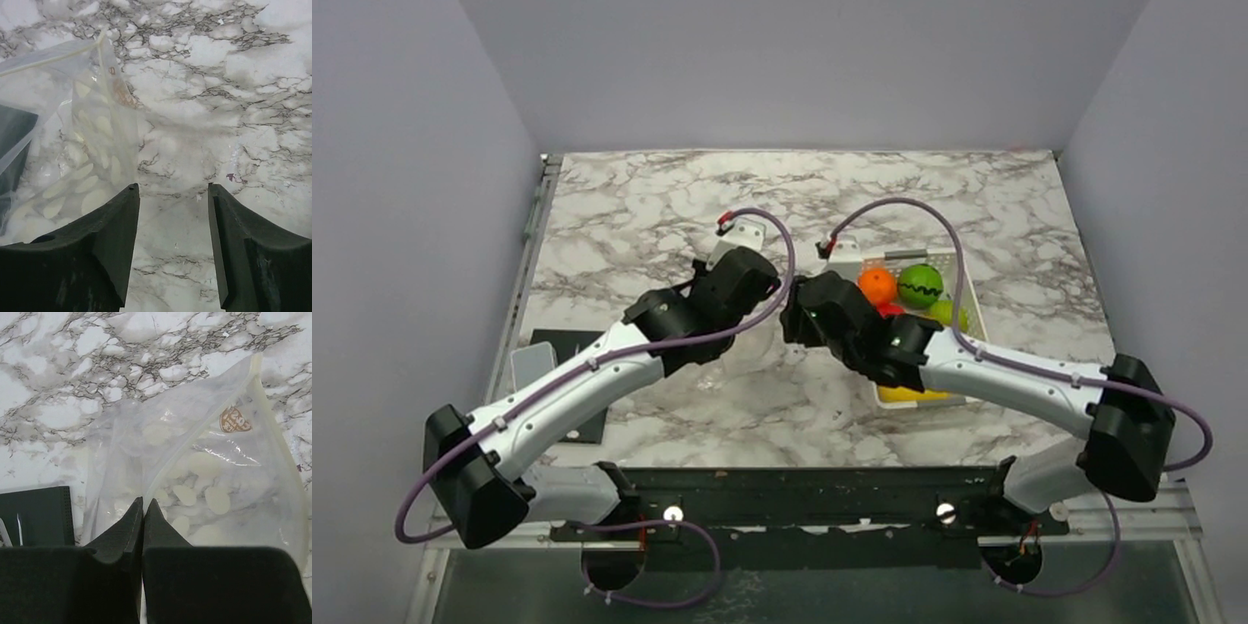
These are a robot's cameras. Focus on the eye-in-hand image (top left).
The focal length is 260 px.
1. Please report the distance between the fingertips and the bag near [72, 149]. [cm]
27.8 centimetres
